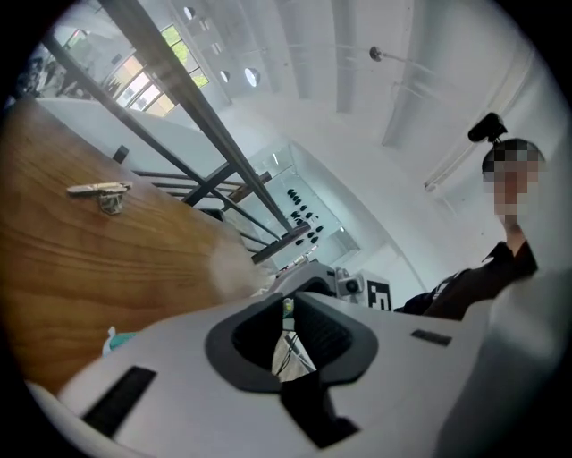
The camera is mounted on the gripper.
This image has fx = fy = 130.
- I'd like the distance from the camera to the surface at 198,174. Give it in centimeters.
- Looks like 55.3 cm.
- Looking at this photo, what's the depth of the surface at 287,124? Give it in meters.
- Approximately 2.974 m.
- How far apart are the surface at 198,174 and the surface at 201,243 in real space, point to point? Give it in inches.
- Best guess: 14.2 in.
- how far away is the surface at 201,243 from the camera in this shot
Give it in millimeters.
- About 411 mm.
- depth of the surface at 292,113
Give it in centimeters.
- The surface at 292,113 sits about 310.6 cm away.
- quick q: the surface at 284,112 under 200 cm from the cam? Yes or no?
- no
